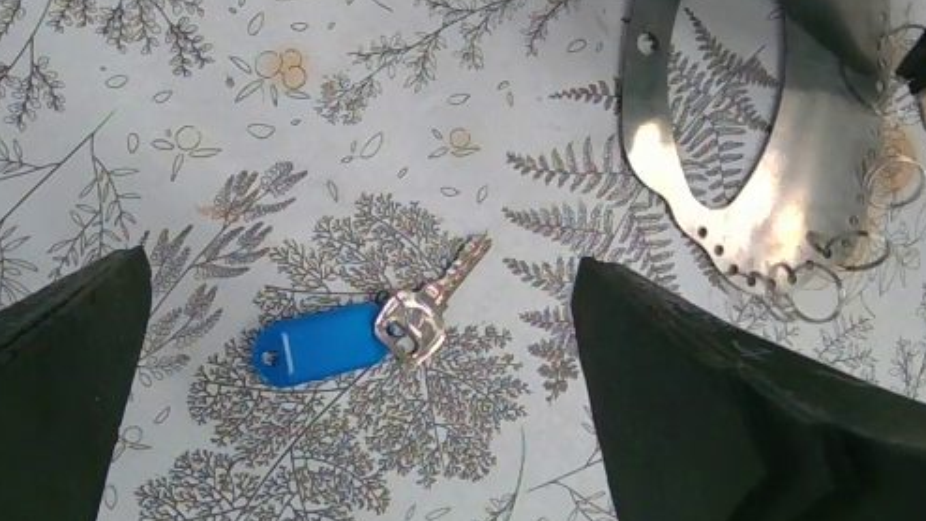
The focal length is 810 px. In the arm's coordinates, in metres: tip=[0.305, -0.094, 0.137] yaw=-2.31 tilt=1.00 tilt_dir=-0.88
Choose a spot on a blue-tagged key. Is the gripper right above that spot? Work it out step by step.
Blue-tagged key: pixel (313, 347)
Spot straight below the gripper: (282, 276)
Offset right in the image ≈ 0.010 m
Offset up in the image ≈ -0.023 m
Image right, in the arm's axes = (cos(yaw), sin(yaw)) = (cos(-2.31), sin(-2.31)) = (-0.674, -0.739)
Image up, in the arm's axes = (-sin(yaw), cos(yaw)) = (0.739, -0.674)
Move = offset right × image right + offset up × image up = 0.010 × (-0.674, -0.739) + (-0.023) × (0.739, -0.674) = (-0.024, 0.008) m
Target = tip + move = (0.305, -0.094) + (-0.024, 0.008) = (0.281, -0.086) m
Distance to move = √((-0.024)² + 0.008²) = 0.025 m
Lined up (within 0.02 m)? 0.025 ≥ 0.02, so no
